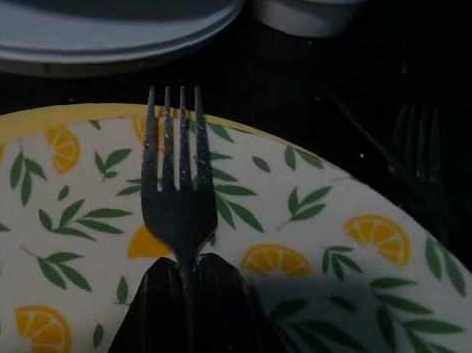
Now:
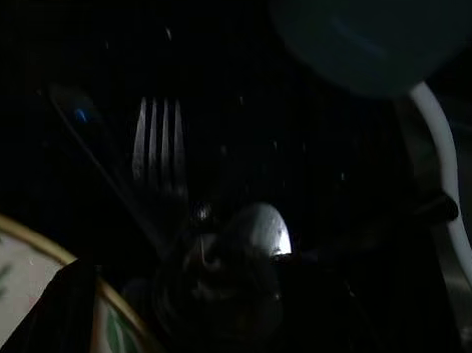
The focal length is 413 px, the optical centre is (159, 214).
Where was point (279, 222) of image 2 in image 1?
out of view
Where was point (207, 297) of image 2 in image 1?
out of view
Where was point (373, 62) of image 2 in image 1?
out of view
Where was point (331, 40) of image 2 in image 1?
out of view
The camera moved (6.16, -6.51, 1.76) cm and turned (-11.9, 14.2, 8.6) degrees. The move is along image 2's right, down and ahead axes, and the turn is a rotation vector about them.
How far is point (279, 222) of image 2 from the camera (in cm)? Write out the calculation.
Match in image 1: out of view, so can't triangulate
Depth ≈ 14.6 cm
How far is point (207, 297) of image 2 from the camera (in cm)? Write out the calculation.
Match in image 1: out of view, so can't triangulate
Depth ≈ 12.4 cm
